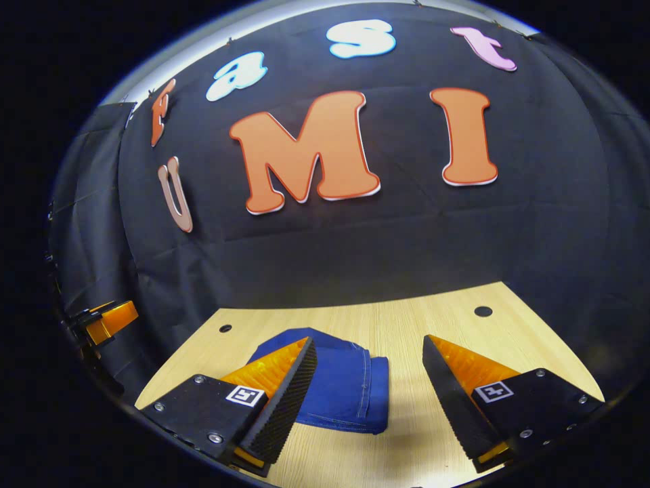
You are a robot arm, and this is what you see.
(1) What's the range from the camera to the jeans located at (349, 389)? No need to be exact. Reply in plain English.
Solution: Around 32 cm.
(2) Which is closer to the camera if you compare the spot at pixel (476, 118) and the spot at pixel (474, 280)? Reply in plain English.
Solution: The spot at pixel (476, 118).
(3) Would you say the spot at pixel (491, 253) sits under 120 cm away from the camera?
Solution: Yes.
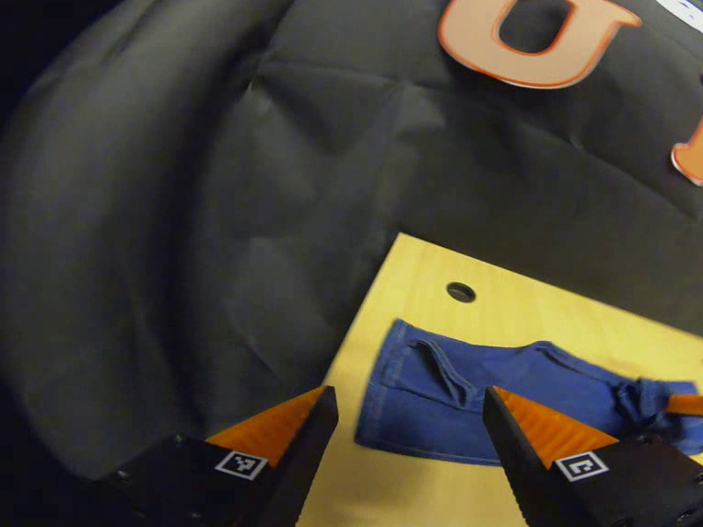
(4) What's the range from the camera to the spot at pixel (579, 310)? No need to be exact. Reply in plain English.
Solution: Around 48 cm.
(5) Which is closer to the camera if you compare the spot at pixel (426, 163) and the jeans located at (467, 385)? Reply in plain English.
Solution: The jeans located at (467, 385).
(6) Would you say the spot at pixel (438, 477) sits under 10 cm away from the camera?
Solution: No.
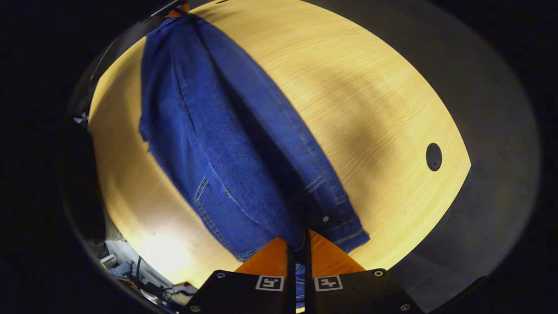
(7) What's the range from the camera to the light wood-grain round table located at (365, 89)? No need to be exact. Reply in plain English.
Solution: Around 19 cm.
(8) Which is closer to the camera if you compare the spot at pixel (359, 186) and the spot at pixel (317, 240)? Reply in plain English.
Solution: The spot at pixel (317, 240).
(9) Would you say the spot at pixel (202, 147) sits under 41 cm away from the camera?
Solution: Yes.
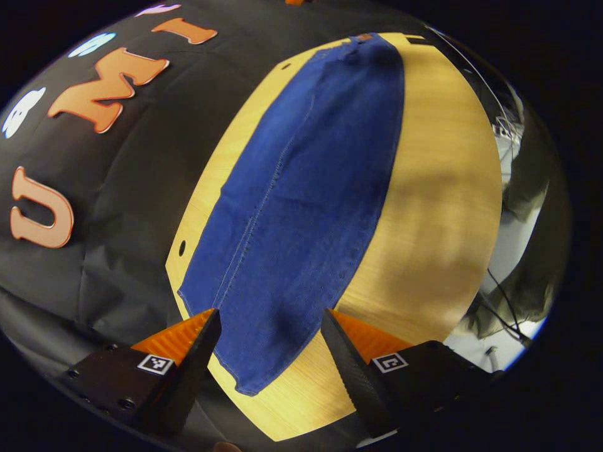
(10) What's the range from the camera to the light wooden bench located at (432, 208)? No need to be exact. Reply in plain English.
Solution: Around 15 cm.
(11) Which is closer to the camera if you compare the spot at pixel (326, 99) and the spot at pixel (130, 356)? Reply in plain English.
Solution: The spot at pixel (130, 356).
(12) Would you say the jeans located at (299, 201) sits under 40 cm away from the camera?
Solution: Yes.
